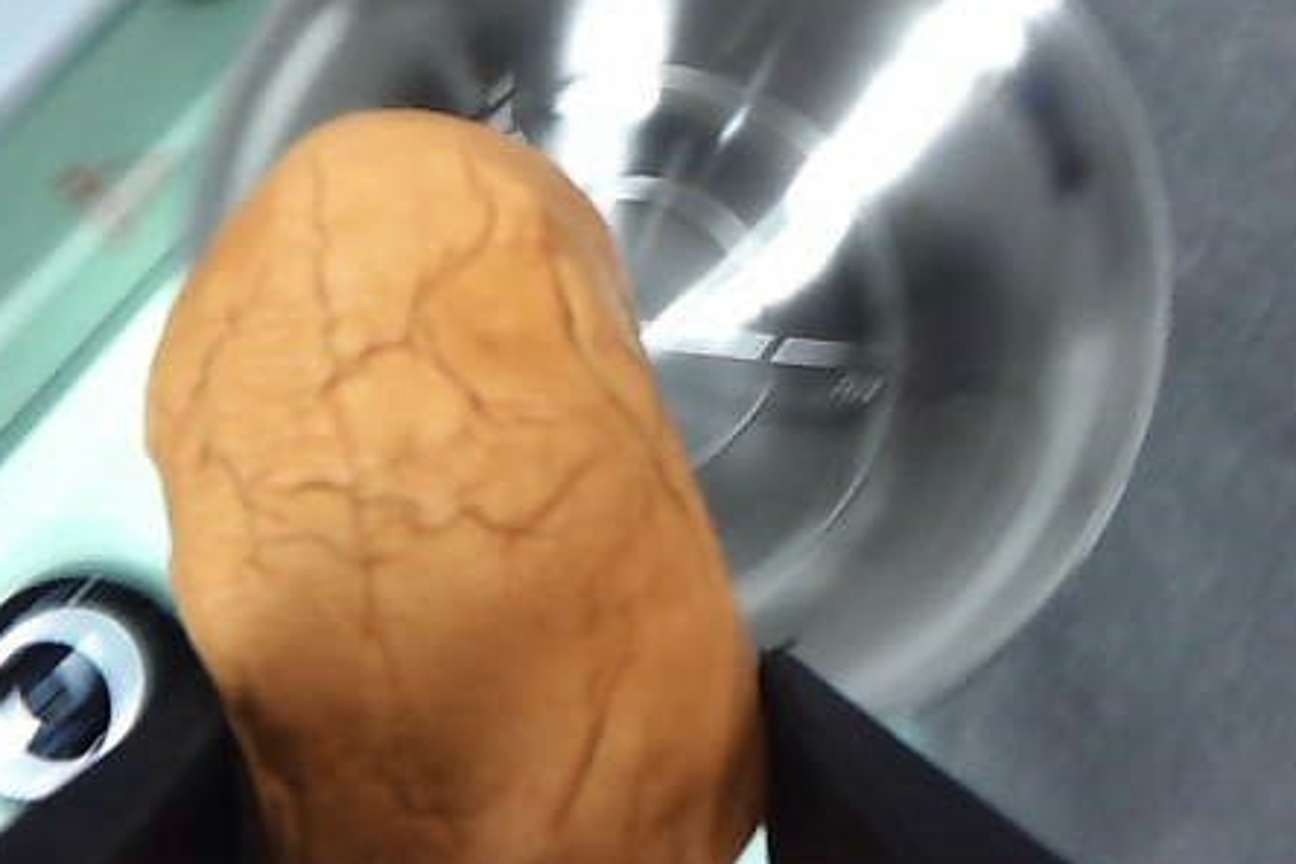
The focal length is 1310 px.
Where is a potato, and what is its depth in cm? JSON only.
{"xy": [459, 599], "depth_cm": 10.5}
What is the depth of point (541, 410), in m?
0.110
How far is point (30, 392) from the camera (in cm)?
27.7
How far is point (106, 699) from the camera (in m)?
0.254
